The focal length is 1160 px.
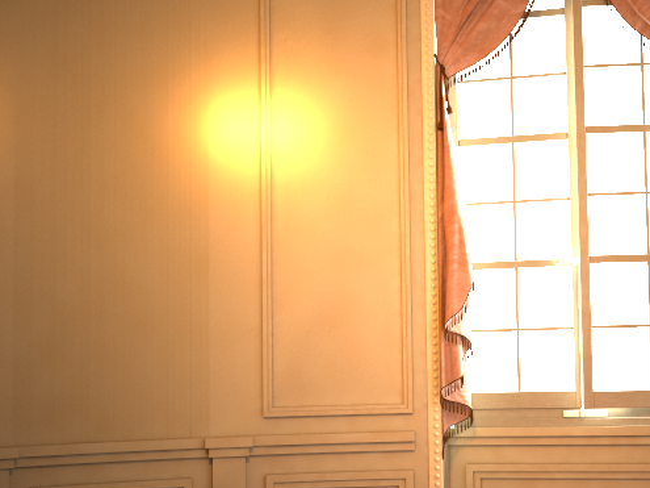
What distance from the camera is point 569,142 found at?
18.3 ft

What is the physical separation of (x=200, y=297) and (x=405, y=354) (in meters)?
0.99

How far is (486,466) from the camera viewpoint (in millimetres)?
5594

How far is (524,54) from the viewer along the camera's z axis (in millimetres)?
5734

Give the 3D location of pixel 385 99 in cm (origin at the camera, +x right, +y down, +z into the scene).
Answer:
(29, -70, 565)

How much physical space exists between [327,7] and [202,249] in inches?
51.7

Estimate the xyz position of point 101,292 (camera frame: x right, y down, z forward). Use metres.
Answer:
(-0.99, 0.22, 5.46)

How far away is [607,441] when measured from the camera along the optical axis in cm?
539

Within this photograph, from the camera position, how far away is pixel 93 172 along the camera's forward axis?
5507 mm

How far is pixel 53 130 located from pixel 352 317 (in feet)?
5.21

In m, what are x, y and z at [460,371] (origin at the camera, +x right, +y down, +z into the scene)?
(0.63, 0.59, 5.40)

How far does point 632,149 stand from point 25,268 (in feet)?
9.24

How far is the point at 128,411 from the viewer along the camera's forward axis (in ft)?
17.8

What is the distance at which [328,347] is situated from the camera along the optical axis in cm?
555

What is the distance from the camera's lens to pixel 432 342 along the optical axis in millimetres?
5492

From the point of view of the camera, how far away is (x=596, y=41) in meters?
5.51

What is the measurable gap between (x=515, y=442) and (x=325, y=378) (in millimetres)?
970

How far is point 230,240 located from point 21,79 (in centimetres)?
115
